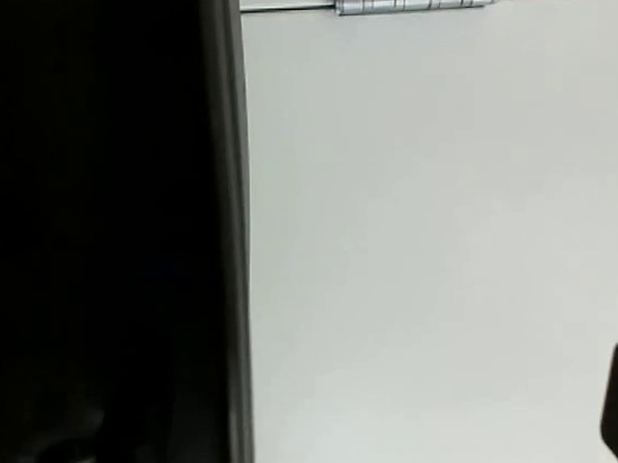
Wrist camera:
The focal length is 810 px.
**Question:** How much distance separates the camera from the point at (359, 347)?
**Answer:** 26.7 inches

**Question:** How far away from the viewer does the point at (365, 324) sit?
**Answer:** 26.6 inches

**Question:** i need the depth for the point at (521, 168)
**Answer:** 26.1 inches

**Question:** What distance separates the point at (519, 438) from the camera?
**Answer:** 27.6 inches

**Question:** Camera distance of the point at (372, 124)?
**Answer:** 25.6 inches

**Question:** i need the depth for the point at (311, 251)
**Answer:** 26.1 inches

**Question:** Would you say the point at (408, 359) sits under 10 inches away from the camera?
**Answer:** no

